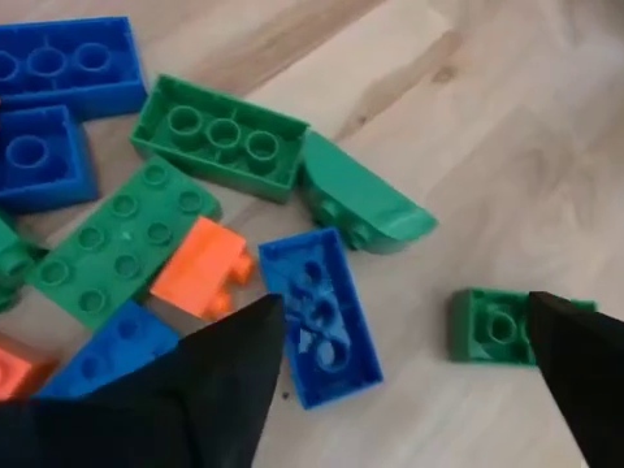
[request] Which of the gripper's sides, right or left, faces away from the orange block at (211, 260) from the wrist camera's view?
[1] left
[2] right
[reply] [2]
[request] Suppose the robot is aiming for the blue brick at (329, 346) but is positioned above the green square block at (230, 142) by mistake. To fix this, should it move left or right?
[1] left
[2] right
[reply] [2]
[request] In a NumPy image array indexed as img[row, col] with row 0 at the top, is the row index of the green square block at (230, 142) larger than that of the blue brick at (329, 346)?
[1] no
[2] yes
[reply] [1]
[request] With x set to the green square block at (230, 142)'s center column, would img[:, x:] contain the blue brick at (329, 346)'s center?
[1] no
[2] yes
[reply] [2]
